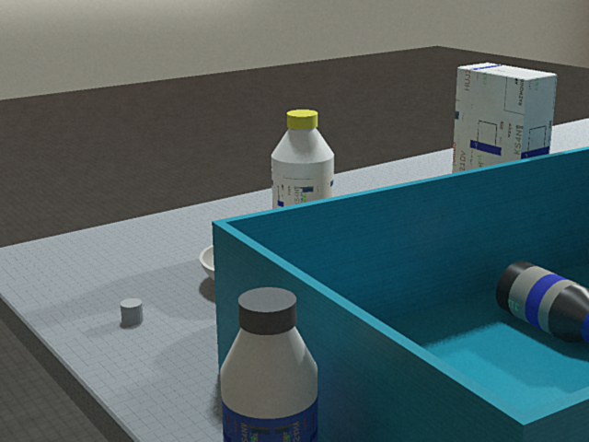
How big is the depth gap between the cap seen at (132, 311) and the spot at (257, 379)? Report lengths in m. Return JSON.
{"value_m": 0.278}
I need to know which of the spot at (269, 332) and the spot at (28, 127) is farther from the camera. Return JSON.
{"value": "spot at (28, 127)"}
For this image, determine the depth of the bottle seen at (269, 374). Report lengths in m. Return JSON.
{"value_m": 0.423}
For the log: distance between the cap seen at (132, 311) and the bottle seen at (269, 374)? Report lengths in m. Return JSON.
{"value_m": 0.305}
Need depth of the spot at (329, 436) from the camera. Report lengths in m. Return JSON.
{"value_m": 0.499}
